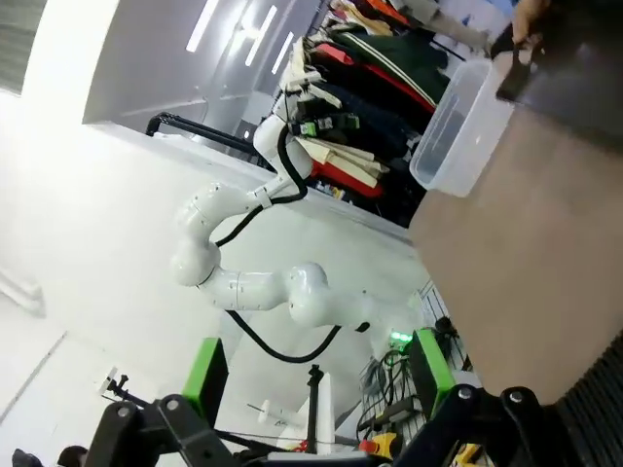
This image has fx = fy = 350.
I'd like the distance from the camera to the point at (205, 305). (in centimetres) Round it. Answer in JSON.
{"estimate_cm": 233}

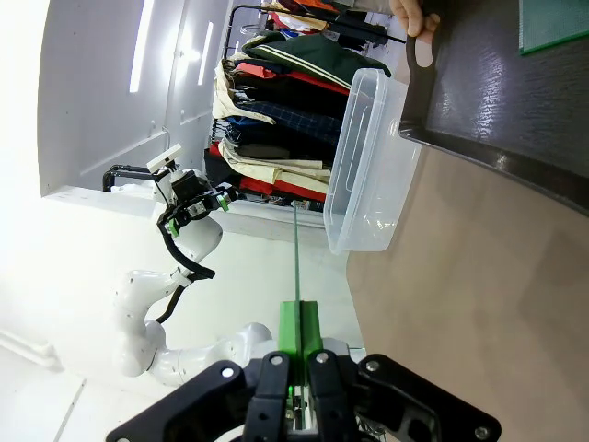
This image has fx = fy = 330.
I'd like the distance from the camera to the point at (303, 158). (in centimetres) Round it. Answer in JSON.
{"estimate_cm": 183}

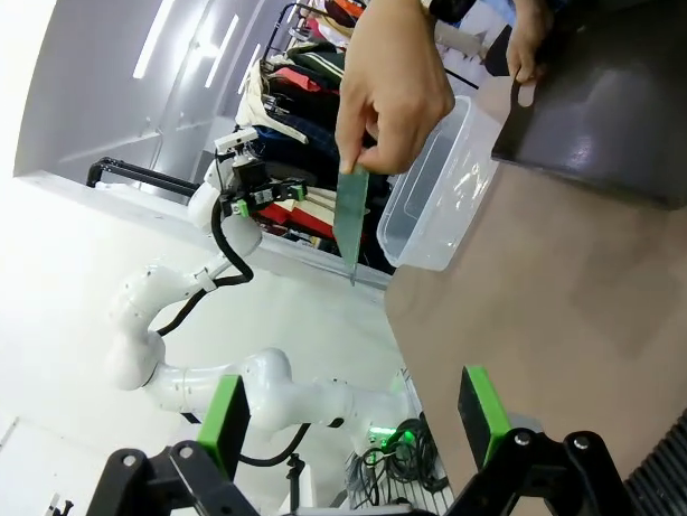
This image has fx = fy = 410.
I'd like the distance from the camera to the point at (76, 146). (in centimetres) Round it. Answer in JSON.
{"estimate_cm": 224}

